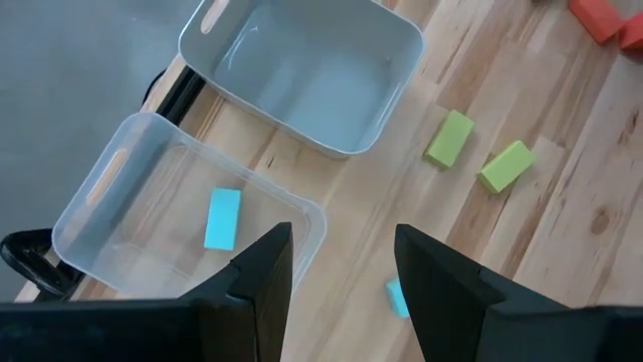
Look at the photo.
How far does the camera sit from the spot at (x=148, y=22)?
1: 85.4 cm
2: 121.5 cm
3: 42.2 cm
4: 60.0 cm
2
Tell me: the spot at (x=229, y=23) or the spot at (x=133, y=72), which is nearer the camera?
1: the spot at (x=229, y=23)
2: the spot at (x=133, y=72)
1
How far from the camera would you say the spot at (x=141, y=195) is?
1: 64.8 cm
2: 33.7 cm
2
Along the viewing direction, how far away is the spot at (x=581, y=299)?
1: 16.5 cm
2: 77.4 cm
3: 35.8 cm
3
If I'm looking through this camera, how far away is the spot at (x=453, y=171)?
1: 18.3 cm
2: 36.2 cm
2
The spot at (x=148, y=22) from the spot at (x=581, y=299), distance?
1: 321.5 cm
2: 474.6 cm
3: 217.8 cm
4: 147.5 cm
4
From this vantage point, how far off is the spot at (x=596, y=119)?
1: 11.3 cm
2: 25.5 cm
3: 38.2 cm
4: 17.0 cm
3
